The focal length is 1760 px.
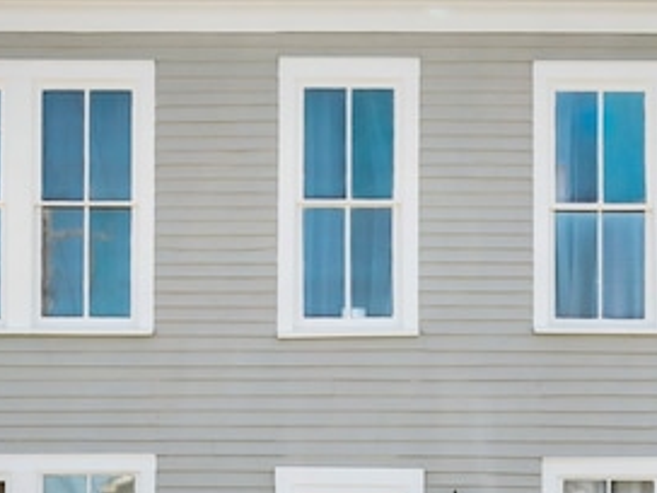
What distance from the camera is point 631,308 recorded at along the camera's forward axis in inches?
477

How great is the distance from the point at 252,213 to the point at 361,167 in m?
0.82

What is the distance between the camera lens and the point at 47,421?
39.5 ft

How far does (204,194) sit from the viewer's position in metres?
12.2

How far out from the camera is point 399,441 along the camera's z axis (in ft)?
39.1

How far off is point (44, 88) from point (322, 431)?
3.05 m

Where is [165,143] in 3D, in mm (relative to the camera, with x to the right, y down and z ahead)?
(-1119, -704, 12212)

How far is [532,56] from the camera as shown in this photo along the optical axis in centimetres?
1219

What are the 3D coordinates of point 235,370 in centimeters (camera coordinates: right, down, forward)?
(-63, 85, 1201)

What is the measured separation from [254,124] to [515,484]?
3045mm

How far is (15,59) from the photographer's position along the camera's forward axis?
484 inches

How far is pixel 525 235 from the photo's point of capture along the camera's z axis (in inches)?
475

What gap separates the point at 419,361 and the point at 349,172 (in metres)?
1.40

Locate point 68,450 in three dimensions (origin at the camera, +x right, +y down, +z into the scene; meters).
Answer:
(-1.76, 1.39, 11.99)

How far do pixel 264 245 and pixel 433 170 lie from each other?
127 cm

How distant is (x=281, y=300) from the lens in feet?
39.5

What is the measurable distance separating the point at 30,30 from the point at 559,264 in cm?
399

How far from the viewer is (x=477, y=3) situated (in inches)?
477
